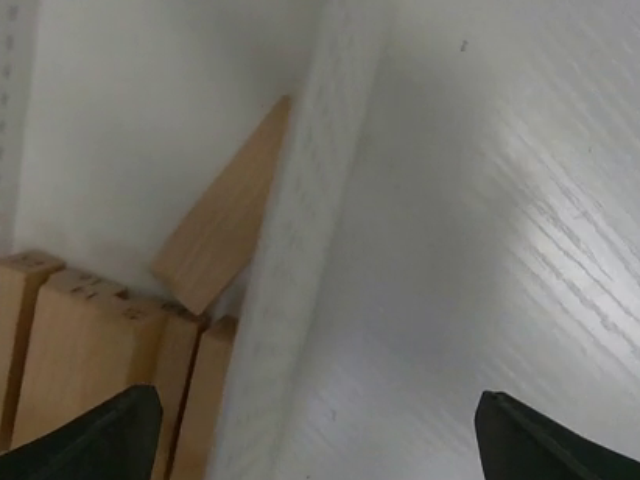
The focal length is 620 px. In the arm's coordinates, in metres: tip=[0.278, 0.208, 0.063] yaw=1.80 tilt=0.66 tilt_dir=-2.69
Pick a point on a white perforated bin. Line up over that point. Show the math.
White perforated bin: pixel (49, 92)
Spot straight below the gripper: (350, 333)
Error right in the image ≈ -0.106 m
Error up in the image ≈ 0.084 m
Image right, in the arm's axes = (cos(yaw), sin(yaw)) = (cos(1.80), sin(1.80)) = (-0.227, 0.974)
Image up, in the arm's axes = (-sin(yaw), cos(yaw)) = (-0.974, -0.227)
Move = error right * image right + error up * image up = -0.106 * (-0.227, 0.974) + 0.084 * (-0.974, -0.227) = (-0.058, -0.122) m
Target = tip + move = (0.278, 0.208) + (-0.058, -0.122) = (0.220, 0.086) m
Distance to move = sqrt((-0.058)^2 + (-0.122)^2) = 0.135 m
Lined up already (within 0.02 m)? 0.135 >= 0.02, so no
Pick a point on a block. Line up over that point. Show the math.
Block: pixel (13, 279)
Spot straight below the gripper: (350, 333)
Error right in the image ≈ -0.113 m
Error up in the image ≈ 0.020 m
Image right, in the arm's axes = (cos(yaw), sin(yaw)) = (cos(1.80), sin(1.80)) = (-0.227, 0.974)
Image up, in the arm's axes = (-sin(yaw), cos(yaw)) = (-0.974, -0.227)
Move = error right * image right + error up * image up = -0.113 * (-0.227, 0.974) + 0.020 * (-0.974, -0.227) = (0.006, -0.115) m
Target = tip + move = (0.278, 0.208) + (0.006, -0.115) = (0.284, 0.093) m
Distance to move = sqrt(0.006^2 + (-0.115)^2) = 0.115 m
Lined up already (within 0.02 m)? 0.115 >= 0.02, so no
